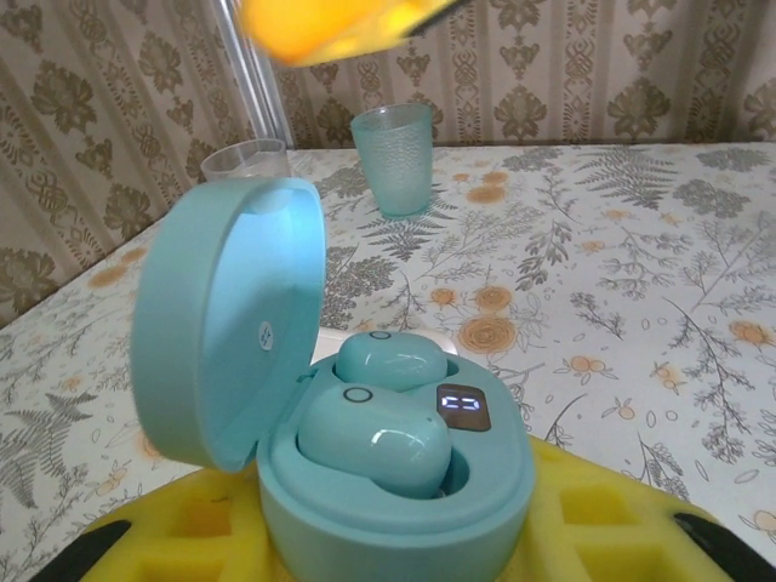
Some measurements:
If you swept your gaze across the photo from one side edge to the other, which edge, right or left, should you start from to reach the light-blue charging case at (224, 332) as early as possible?
A. right B. left
Answer: B
What sign is the light-blue charging case at (224, 332)'s horizontal offset from centre if leftward counts as positive, negative or positive?
A. negative B. positive
Answer: B
